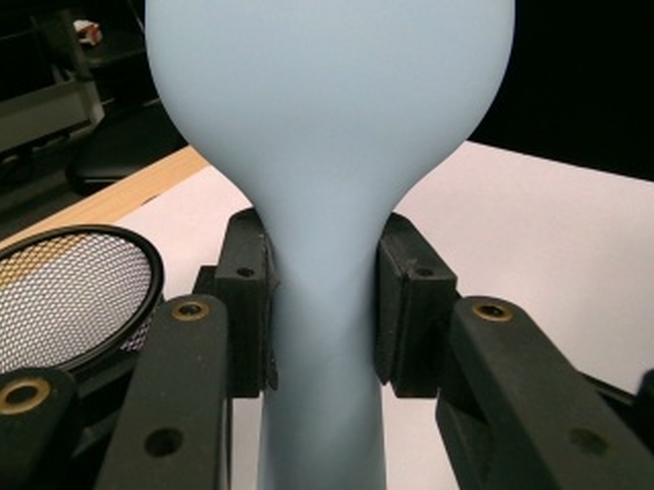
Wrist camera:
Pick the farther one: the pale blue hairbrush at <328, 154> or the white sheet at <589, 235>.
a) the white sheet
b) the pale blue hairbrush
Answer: a) the white sheet
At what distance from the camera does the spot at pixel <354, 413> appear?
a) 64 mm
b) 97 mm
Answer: b) 97 mm
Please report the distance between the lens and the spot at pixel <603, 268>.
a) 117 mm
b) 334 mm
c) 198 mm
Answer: b) 334 mm
